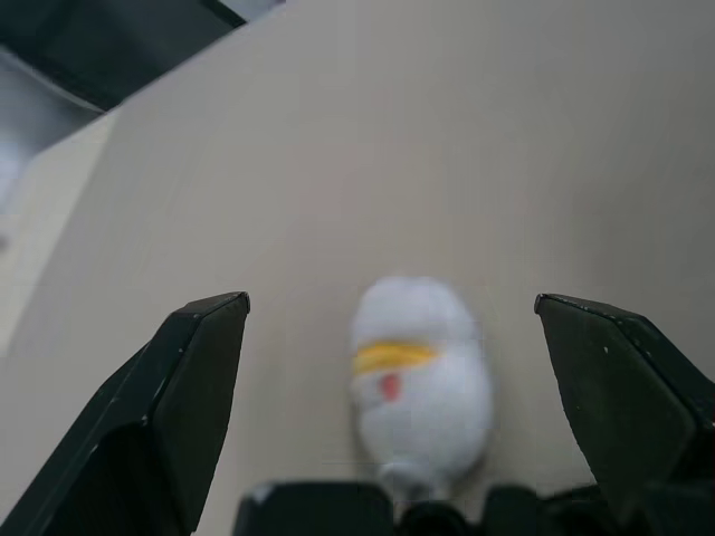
[INFO] depth reading for point (460, 478) (cm): 12.4
[INFO] sensor-to-point (670, 413) distance (cm): 6.1
[INFO] lens-to-point (188, 351) distance (cm): 6.8
[INFO] depth to point (457, 394) (cm): 12.5
